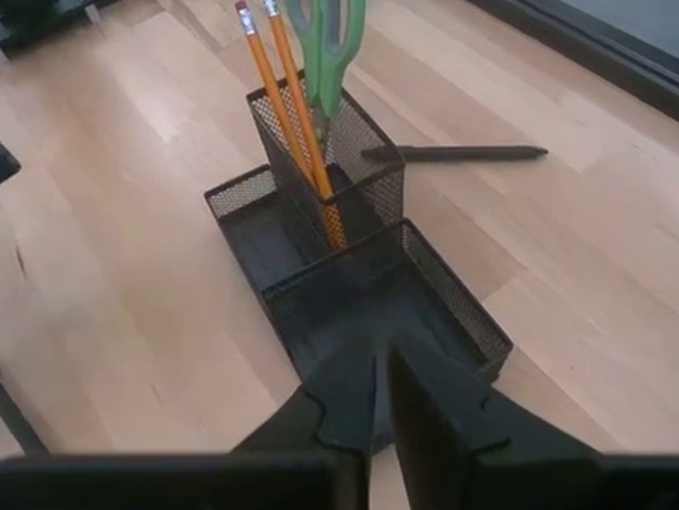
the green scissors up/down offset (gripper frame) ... Up: 2.9 inches.
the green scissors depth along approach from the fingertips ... 9.4 inches.
